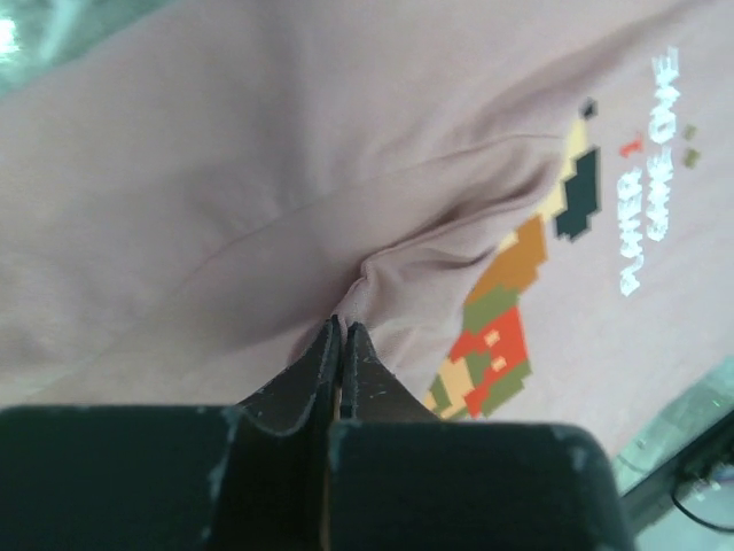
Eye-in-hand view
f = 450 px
[INFO] point <284, 96> range from camera: 12 cm
[INFO] range to the white text at <658, 193>: 23 cm
[INFO] point <401, 404> vs point <693, 231> farther: point <693, 231>
[INFO] measured depth of point <632, 465>: 40 cm
